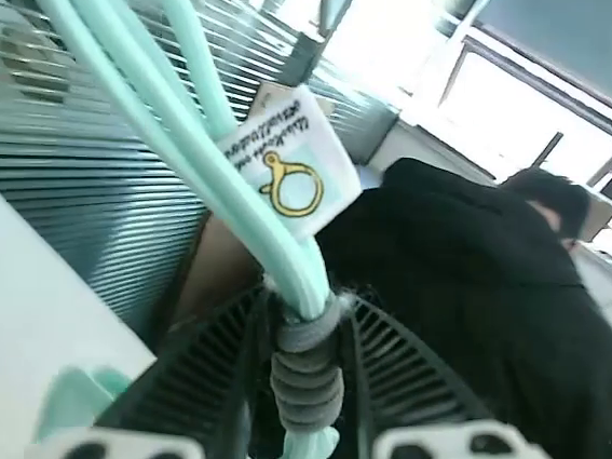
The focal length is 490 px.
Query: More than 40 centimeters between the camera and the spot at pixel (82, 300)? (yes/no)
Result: Yes.
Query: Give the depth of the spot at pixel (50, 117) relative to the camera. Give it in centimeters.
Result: 84.1 centimeters.
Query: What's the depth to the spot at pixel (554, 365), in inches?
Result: 25.1 inches.
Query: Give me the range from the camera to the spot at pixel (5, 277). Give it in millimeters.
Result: 572 millimeters.
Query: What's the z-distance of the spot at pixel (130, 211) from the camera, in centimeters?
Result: 115.0 centimeters.
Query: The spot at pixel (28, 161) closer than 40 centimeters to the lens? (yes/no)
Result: No.
